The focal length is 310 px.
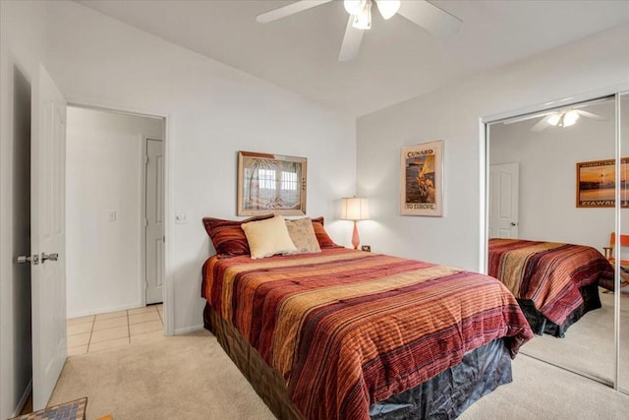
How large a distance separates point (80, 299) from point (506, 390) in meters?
4.05

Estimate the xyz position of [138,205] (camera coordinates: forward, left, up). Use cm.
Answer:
(369, 210, 6)

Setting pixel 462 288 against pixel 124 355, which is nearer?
pixel 462 288

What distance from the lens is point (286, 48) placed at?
113 inches

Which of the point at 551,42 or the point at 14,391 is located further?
the point at 551,42

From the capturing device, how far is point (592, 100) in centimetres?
219

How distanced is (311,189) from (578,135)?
255 centimetres

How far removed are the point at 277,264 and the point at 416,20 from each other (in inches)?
75.9

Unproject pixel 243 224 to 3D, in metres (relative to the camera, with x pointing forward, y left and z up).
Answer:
(3.08, 0.71, -0.15)

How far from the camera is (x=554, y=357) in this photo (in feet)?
7.85

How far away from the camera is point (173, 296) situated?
116 inches

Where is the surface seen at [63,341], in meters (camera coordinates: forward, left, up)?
(2.37, 1.92, -1.00)

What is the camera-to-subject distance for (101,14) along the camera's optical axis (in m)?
2.64

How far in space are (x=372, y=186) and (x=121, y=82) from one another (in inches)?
115

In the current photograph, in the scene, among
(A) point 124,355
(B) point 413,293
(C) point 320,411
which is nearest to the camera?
(C) point 320,411

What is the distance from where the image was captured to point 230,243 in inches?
115

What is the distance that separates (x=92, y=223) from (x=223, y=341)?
82.8 inches

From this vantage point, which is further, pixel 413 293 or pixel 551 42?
pixel 551 42

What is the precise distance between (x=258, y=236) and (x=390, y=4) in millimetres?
2078

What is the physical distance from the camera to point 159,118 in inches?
115

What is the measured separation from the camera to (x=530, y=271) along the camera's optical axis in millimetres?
2502

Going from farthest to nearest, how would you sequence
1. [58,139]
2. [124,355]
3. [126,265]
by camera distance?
1. [126,265]
2. [124,355]
3. [58,139]

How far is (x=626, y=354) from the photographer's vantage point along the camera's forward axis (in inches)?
82.6
